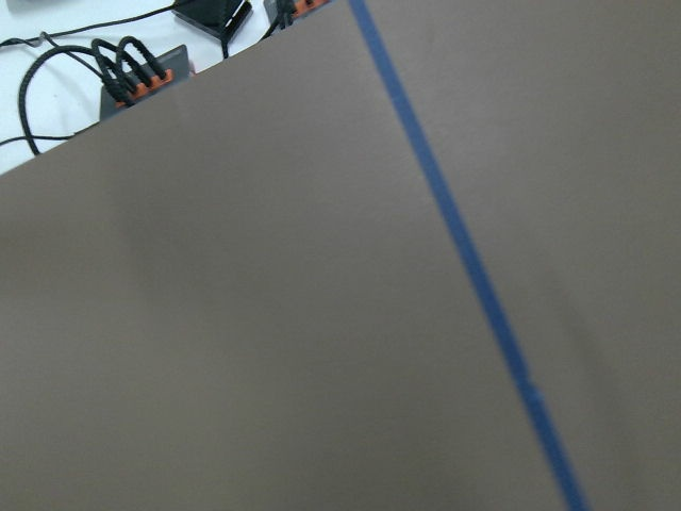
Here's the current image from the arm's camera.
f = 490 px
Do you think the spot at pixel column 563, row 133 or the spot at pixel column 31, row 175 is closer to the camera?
The spot at pixel column 563, row 133
